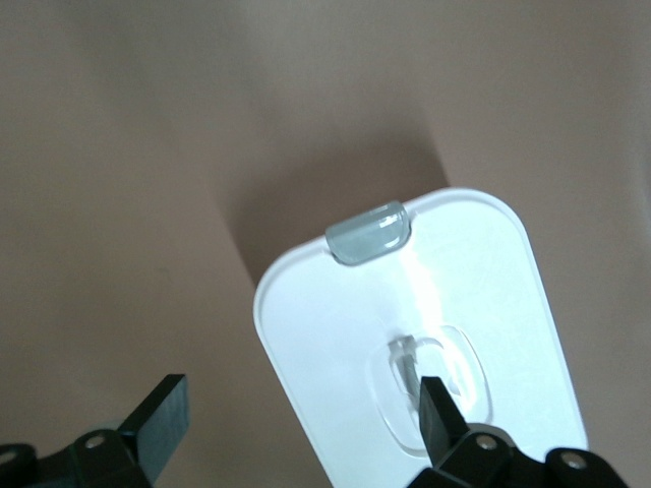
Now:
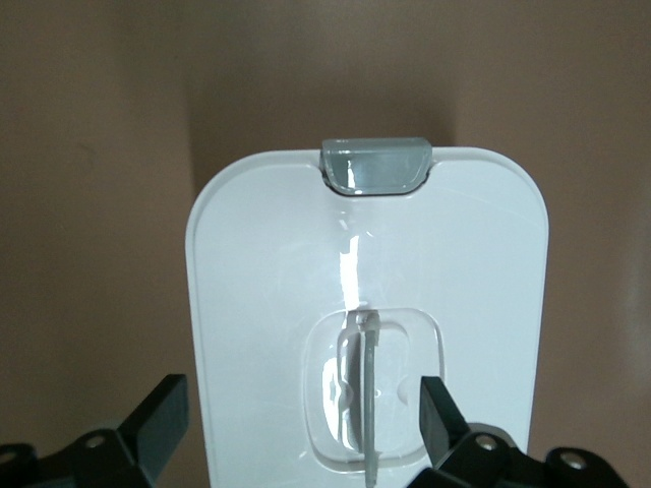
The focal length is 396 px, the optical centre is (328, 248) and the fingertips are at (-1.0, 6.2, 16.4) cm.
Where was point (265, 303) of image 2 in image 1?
[327, 356]
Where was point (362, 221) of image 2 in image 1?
[374, 278]
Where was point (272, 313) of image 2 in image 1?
[334, 361]
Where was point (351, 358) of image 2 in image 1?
[403, 374]
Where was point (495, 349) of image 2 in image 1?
[515, 332]
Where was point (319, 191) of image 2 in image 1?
[335, 268]
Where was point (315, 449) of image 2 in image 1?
[401, 444]
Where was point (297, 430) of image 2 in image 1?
[382, 434]
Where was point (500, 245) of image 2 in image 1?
[488, 257]
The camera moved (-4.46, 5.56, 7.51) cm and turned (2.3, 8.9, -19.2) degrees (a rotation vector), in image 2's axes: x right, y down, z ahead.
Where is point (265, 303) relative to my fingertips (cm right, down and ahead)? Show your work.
Match in image 1: (327, 356)
Lens distortion: small
Without the rotation = (327, 356) rotated by (-2.3, -8.9, 19.2) degrees = (226, 358)
Parallax in y = 358 − 303 = 55 px
Pixels from centre = 358 − 248 = 110 px
Depth = (focal length × move down − pixels from centre × move ahead) ÷ parallax = (396 × 5.56 − 110 × 7.51) ÷ 55 = (2201.76 − 826.1) ÷ 55 = 1375.66 ÷ 55 = 25.0 cm
Right of the camera = (x − centre x) × depth ÷ focal length = (265 − 328) × 25.0 ÷ 396 = -4.0 cm
Down from the camera = (y − centre y) × depth ÷ focal length = (303 − 248) × 25.0 ÷ 396 = 3.5 cm
From the fingertips = (right, down, depth) − fingertips = (-4.0, 3.5, 25.0) − (-1.0, 6.2, 16.4) = (-3.0, -2.7, 8.6) cm
Between the fingers? no
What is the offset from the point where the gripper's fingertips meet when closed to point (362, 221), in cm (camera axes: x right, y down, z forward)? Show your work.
Match in image 1: (374, 278)
Lens distortion: small
Without the rotation = (374, 278) rotated by (-2.3, -8.9, 19.2) degrees = (298, 297)
Parallax in y = 297 − 221 = 76 px
Pixels from centre = 297 − 248 = 49 px
Depth = (focal length × move down − pixels from centre × move ahead) ÷ parallax = (396 × 5.56 − 49 × 7.51) ÷ 76 = (2201.76 − 367.99) ÷ 76 = 1833.77 ÷ 76 = 24.1 cm
Right of the camera = (x − centre x) × depth ÷ focal length = (362 − 328) × 24.1 ÷ 396 = 2.1 cm
Down from the camera = (y − centre y) × depth ÷ focal length = (221 − 248) × 24.1 ÷ 396 = -1.6 cm
From the fingertips = (right, down, depth) − fingertips = (2.1, -1.6, 24.1) − (-1.0, 6.2, 16.4) = (3.1, -7.8, 7.7) cm
Between the fingers? no
